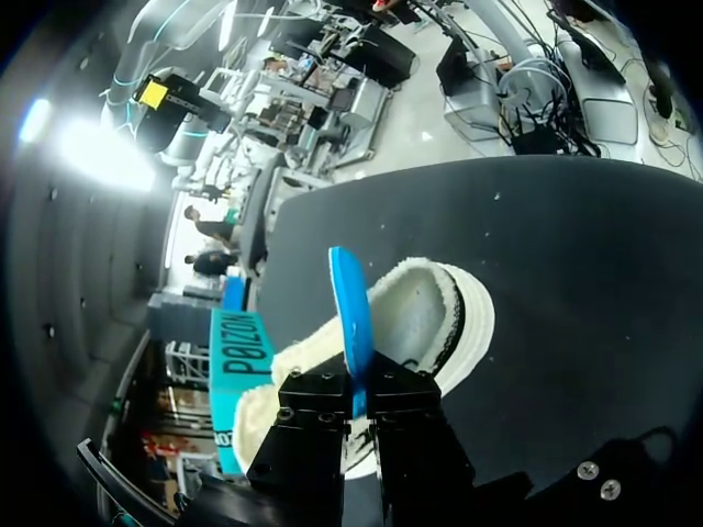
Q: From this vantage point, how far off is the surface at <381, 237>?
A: Somewhere near 24.3 cm.
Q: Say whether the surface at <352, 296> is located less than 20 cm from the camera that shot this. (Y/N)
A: Y
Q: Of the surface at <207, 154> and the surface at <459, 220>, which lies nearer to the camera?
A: The surface at <459, 220> is closer.
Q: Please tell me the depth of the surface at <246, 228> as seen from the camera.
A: 171.7 cm, roughly.
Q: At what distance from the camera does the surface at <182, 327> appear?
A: That's 140.7 cm.
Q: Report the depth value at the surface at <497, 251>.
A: I'd estimate 13.6 cm.
